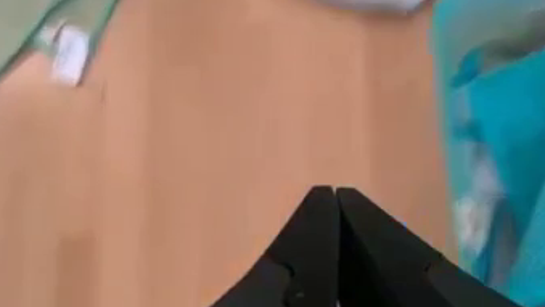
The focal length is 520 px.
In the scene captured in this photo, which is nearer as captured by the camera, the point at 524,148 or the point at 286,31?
the point at 524,148

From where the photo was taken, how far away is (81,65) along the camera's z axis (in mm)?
480

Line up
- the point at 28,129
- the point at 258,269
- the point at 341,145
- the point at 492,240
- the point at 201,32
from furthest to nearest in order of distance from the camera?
the point at 28,129
the point at 201,32
the point at 341,145
the point at 492,240
the point at 258,269

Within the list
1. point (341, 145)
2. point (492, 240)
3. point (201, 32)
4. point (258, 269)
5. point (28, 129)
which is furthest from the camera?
point (28, 129)

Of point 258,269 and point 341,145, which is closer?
point 258,269

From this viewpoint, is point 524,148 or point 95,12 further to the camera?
point 95,12

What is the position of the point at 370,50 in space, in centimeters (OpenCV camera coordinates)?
(7.2, -7.6, 38.3)

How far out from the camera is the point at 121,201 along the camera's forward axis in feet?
1.45

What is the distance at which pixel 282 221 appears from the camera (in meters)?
0.39

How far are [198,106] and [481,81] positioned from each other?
0.22 meters

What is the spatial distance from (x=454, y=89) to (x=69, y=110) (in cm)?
34.0

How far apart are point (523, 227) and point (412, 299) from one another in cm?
25.2

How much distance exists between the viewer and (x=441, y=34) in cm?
31.5

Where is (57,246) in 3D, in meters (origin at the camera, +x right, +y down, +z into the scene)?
(-0.189, 0.081, 0.460)

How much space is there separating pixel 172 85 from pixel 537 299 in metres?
0.31

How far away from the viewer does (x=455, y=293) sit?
6.9 centimetres

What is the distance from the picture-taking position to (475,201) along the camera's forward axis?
29.6 centimetres

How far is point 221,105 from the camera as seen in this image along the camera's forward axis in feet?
1.39

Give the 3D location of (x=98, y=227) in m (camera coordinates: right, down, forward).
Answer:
(-0.147, 0.063, 0.446)

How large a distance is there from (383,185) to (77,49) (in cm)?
30.9

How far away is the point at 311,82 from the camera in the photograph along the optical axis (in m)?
0.40

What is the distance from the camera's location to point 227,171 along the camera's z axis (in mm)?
410
